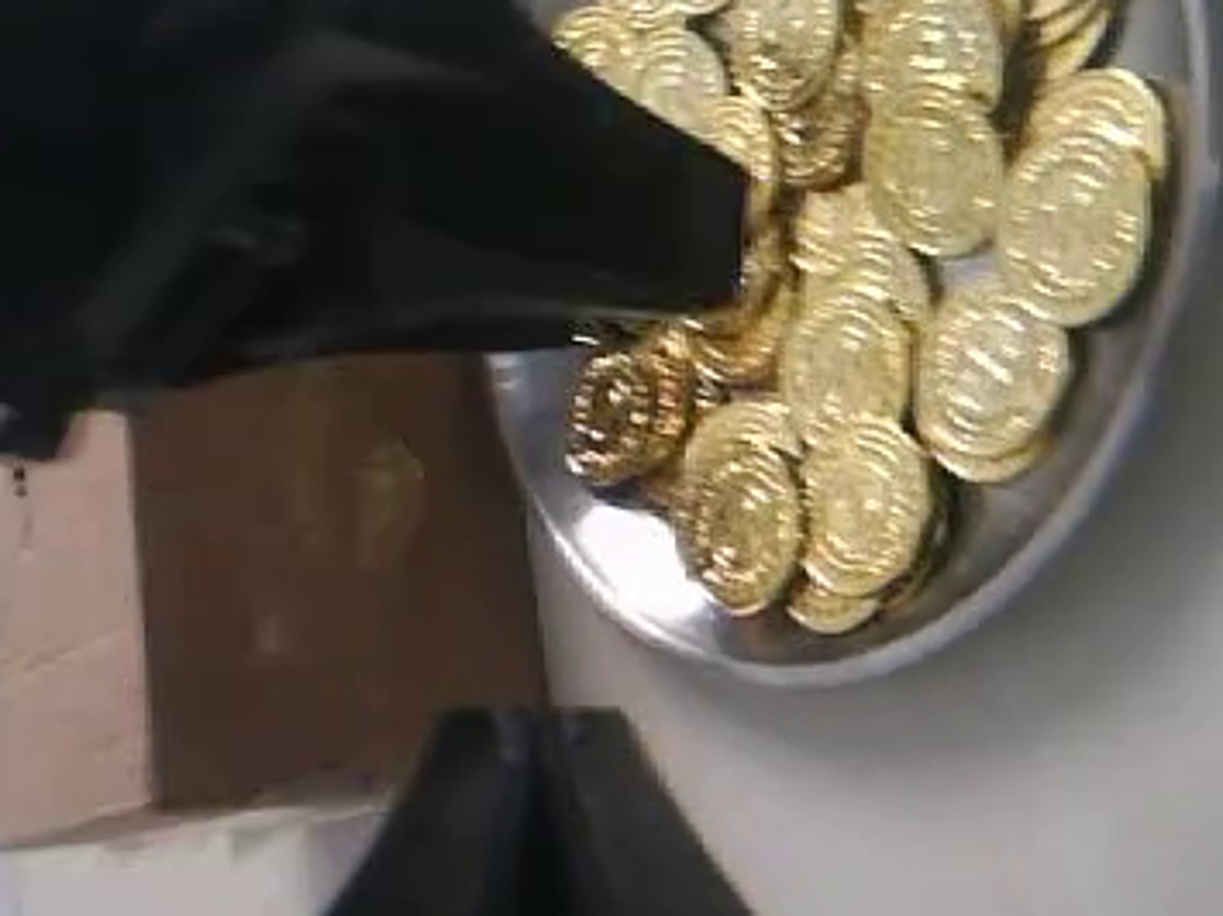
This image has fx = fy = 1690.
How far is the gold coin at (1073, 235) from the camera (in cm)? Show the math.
Real size: about 3.3 cm
Opposite edges: (1073, 132), (1073, 325)
Size in the image = 325 - 132 = 193 px
Depth = focal length * real size / size in the image = 1690 * 3.3 / 193 = 28.9 cm
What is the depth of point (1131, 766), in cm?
29.0
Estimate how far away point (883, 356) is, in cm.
32.9
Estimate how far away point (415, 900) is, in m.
0.088
